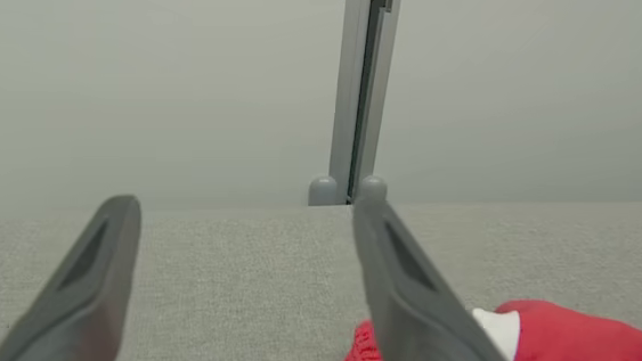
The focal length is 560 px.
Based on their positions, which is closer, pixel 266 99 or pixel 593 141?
pixel 266 99

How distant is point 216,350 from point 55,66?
50.2 centimetres

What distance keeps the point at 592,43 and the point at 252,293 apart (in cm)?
60.7

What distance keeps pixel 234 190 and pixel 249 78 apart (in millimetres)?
164

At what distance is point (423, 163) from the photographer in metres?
0.800

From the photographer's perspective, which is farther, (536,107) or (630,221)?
(536,107)

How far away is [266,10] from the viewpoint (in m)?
0.666

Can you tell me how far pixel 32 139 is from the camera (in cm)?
69.4

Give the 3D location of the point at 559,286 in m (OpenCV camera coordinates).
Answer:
(0.152, 0.069, 0.377)

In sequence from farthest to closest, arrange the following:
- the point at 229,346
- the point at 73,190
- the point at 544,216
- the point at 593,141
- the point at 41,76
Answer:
the point at 593,141 → the point at 73,190 → the point at 41,76 → the point at 544,216 → the point at 229,346

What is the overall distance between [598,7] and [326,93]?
1.155 feet

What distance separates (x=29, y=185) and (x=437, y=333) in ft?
2.522

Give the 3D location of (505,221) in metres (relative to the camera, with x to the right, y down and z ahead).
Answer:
(0.145, 0.033, 0.464)

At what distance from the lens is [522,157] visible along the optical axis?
817 mm

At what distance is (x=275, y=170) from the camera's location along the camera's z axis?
76.8 centimetres

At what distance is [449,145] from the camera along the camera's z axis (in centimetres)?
79.3

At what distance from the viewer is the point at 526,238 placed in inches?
17.27

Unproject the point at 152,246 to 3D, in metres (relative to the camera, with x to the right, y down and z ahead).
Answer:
(-0.124, 0.049, 0.397)

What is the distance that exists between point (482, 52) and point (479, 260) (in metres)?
0.408

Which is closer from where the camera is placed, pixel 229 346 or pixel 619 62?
pixel 229 346

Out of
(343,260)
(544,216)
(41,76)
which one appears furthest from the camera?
(41,76)

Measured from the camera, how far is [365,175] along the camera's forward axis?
0.799m

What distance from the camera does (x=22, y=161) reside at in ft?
2.320
